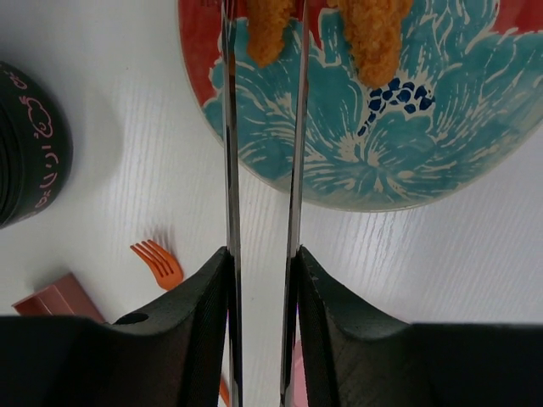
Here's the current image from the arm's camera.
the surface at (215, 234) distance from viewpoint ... 247 mm.
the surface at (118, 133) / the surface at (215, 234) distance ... 100 mm.
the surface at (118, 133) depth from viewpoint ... 235 mm.
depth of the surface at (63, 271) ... 272 mm.
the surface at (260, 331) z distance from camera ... 264 mm.
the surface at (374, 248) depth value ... 235 mm.
